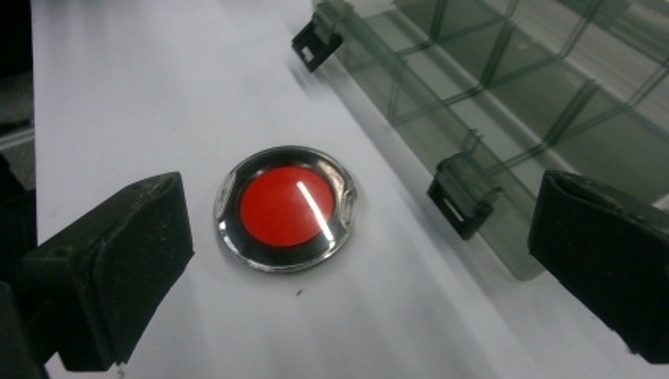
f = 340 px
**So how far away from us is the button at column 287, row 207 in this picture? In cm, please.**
15 centimetres.

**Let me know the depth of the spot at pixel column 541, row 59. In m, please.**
0.15 metres.

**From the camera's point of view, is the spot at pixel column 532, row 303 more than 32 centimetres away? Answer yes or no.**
No.

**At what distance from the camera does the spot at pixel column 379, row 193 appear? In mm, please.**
159 millimetres.

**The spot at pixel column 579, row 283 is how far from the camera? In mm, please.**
73 millimetres.

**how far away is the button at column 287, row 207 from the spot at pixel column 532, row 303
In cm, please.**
10 centimetres.

